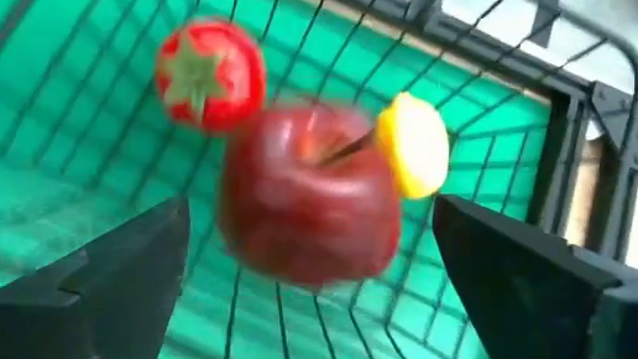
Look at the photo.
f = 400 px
To end up at the dark red apple @ (308, 197), should the red tomato @ (208, 73) be nudged left or right?
1: right
2: left
Answer: 1
To get the dark red apple @ (308, 197) to the red tomato @ (208, 73), which way does it have to go in the frame: down or up?
1: up
2: down
Answer: 1
Would a 3 centimeters advance of the gripper leave its fingertips short of the spot where they're even with the dark red apple @ (308, 197)?
1: Yes
2: No
Answer: 1
